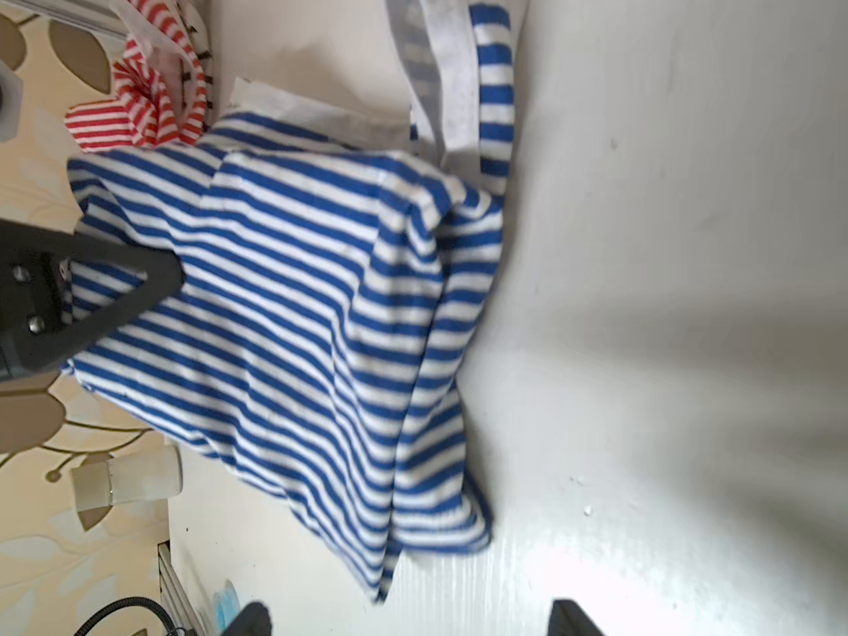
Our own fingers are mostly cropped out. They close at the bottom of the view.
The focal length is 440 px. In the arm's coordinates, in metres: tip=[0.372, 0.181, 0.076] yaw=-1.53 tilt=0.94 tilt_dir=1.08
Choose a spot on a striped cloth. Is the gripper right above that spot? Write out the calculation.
Striped cloth: at (295, 366)
Spot straight below the gripper: (562, 540)
Offset right in the picture ~ -0.113 m
Offset up in the picture ~ 0.050 m
Picture right, in the arm's axes = (cos(yaw), sin(yaw)) = (cos(-1.53), sin(-1.53)) = (0.041, -0.999)
Picture up, in the arm's axes = (-sin(yaw), cos(yaw)) = (0.999, 0.041)
Move = offset right * picture right + offset up * picture up = -0.113 * (0.041, -0.999) + 0.050 * (0.999, 0.041) = (0.045, 0.115) m
New position = tip + move = (0.372, 0.181) + (0.045, 0.115) = (0.417, 0.296) m
Distance to move = sqrt(0.045**2 + 0.115**2) = 0.123 m
Lined up (within 0.02 m)? 0.123 >= 0.02, so no
